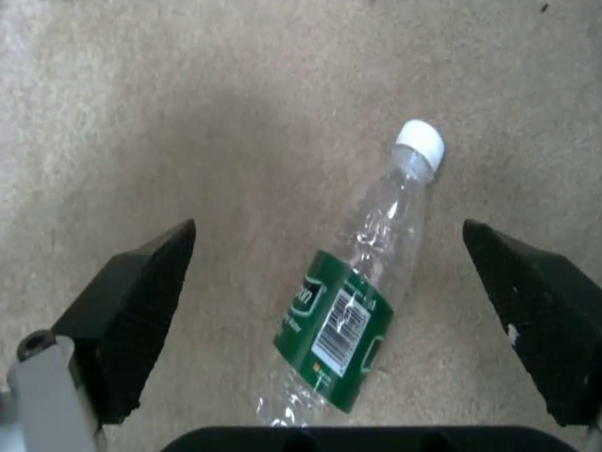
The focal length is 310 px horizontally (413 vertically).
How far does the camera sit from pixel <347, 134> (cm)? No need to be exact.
25 cm
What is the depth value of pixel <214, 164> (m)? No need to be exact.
0.28 m
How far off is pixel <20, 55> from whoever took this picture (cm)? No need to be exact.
37 cm
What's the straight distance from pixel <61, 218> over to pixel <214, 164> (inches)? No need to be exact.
7 in
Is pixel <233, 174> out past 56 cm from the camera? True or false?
False
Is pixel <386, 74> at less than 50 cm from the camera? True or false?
True
